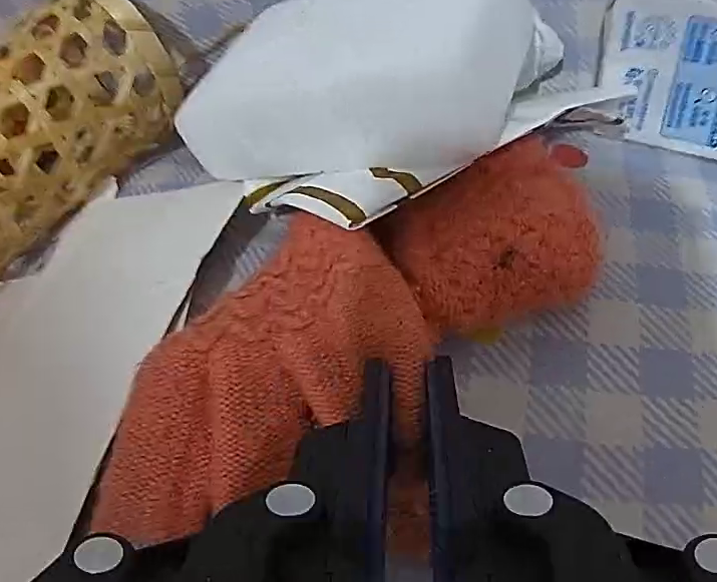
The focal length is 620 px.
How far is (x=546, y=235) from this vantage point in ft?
0.479

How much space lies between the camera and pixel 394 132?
16.0cm

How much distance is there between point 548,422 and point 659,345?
0.133ft

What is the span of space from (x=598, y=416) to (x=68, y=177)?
202 mm

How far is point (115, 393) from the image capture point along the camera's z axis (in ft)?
0.565

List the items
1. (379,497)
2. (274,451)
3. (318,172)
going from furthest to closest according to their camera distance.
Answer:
1. (318,172)
2. (274,451)
3. (379,497)

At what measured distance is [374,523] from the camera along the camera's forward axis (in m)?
0.084

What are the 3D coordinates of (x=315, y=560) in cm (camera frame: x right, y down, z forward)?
(-0.6, 3.7, 7.8)

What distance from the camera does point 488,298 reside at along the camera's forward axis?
149 millimetres

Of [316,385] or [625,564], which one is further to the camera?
[316,385]

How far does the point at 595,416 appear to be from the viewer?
0.145 m

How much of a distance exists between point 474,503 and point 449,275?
0.073 metres

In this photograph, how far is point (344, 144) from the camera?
169 millimetres

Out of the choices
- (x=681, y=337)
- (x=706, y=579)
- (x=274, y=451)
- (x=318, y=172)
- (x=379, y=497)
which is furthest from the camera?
(x=318, y=172)

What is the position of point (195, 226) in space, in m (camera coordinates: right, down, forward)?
(-0.058, -0.022, 0.214)

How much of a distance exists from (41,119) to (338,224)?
127 mm

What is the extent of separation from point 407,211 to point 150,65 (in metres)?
0.129

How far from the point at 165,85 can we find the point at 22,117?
61 millimetres

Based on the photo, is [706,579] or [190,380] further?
[190,380]

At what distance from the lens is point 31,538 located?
145 millimetres

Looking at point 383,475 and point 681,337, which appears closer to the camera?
point 383,475

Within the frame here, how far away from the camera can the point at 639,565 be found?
71 mm

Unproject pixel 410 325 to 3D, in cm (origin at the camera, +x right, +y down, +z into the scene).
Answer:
(1.2, 0.8, 14.4)
